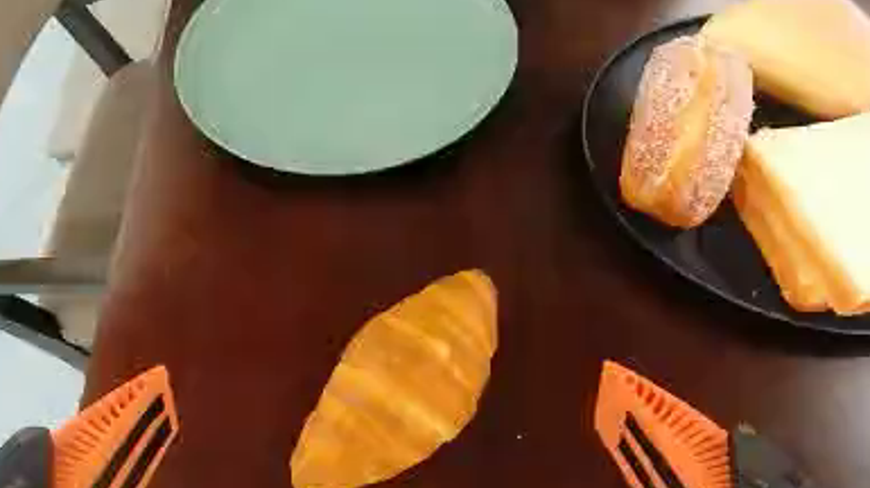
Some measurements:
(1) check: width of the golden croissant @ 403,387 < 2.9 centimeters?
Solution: Nope.
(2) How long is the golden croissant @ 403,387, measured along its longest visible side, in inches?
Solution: In the real world, the longest dimension of the golden croissant @ 403,387 is about 4.6 inches.
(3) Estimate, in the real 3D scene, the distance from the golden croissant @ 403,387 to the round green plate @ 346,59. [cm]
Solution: The golden croissant @ 403,387 and the round green plate @ 346,59 are 27.4 centimeters apart.
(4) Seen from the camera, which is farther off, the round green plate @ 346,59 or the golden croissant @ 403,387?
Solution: Given the round green plate @ 346,59 and the golden croissant @ 403,387, the farther one from the lens is the round green plate.
